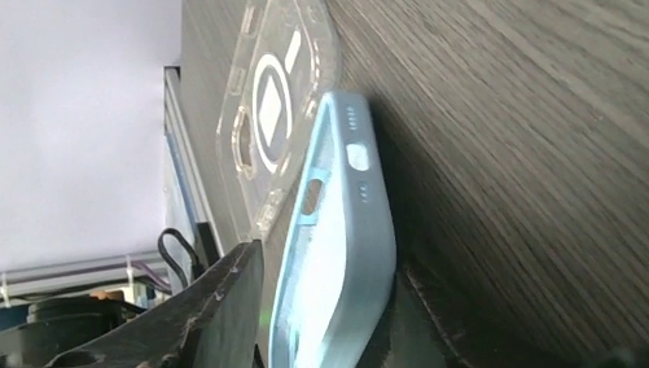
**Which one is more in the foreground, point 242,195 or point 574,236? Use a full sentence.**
Of point 242,195 and point 574,236, the camera is closer to point 574,236.

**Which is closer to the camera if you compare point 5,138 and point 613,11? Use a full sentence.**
In this photo, of point 5,138 and point 613,11, the one closer to the camera is point 613,11.

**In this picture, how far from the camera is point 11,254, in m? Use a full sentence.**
The distance between the lens and point 11,254 is 0.666 meters.

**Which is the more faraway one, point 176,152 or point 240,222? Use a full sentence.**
Of point 176,152 and point 240,222, the one with the larger depth is point 176,152.

